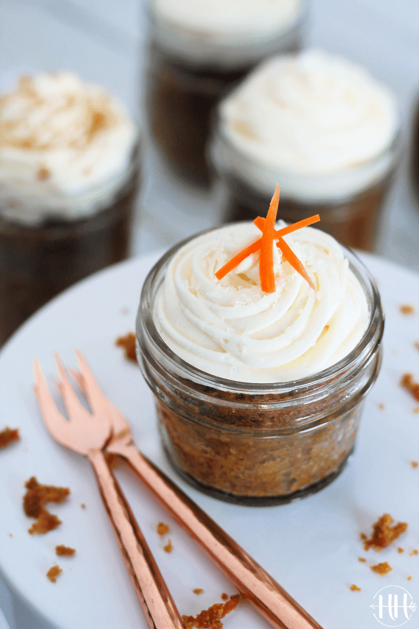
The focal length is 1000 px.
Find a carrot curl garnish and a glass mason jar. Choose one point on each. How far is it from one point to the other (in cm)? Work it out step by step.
Carrot curl garnish: at (267, 248), depth ≈ 26.8 cm
Glass mason jar: at (257, 414), depth ≈ 26.4 cm
Offset across the image ≈ 4.4 cm
Depth offset = 26.8 - 26.4 = 0.4 cm
Total distance = √(offset across the image² + depth offset²) = √(4.4² + 0.4²) = 4.4 cm
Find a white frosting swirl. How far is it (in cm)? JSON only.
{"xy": [255, 315], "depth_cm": 27.2}
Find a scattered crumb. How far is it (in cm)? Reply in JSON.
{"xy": [38, 503], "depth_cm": 29.3}
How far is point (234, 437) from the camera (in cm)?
26.9
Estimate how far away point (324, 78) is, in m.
0.438
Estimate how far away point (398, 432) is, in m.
0.313
